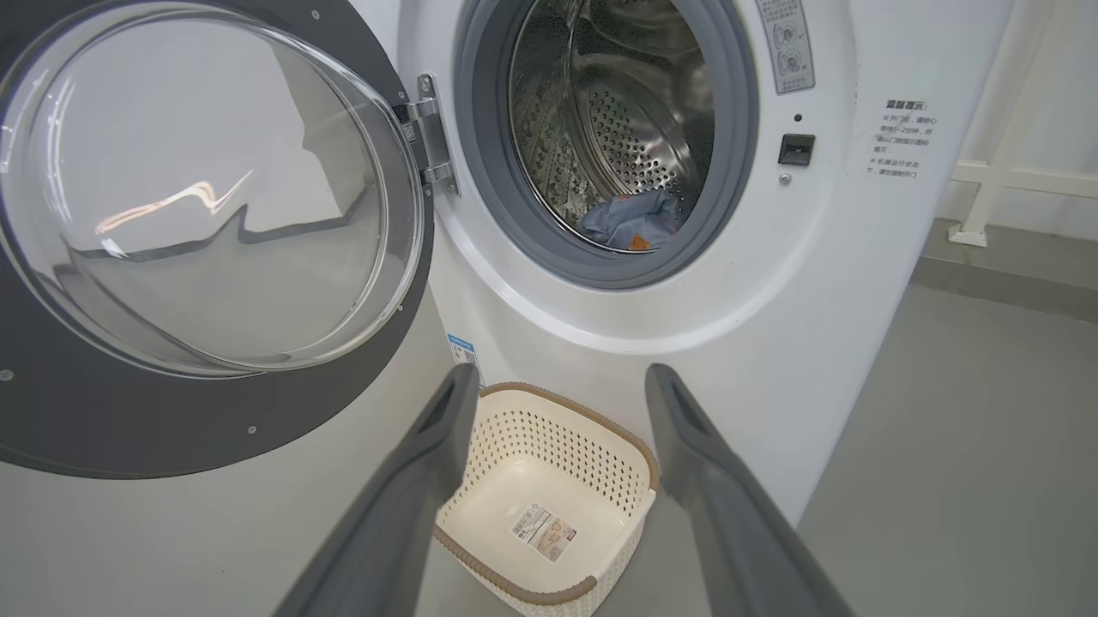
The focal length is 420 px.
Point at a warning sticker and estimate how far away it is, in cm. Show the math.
Position in the image: (546, 534)
Endpoints: (521, 516), (567, 547)
Size in the image = √((567 − 521)² + (547 − 516)²) = 55 px
Physical size ≈ 7.0 cm
Distance from the camera = focal length × physical size / size in the image = 420 × 7.0 / 55 = 53.5 cm
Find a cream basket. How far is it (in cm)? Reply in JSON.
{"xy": [558, 461], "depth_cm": 59.9}
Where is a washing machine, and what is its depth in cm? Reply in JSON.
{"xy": [345, 195], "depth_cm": 43.9}
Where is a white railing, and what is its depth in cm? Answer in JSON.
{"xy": [997, 174], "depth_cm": 77.2}
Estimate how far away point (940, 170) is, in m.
0.24
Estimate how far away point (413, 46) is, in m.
0.45
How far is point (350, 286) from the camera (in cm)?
45.7
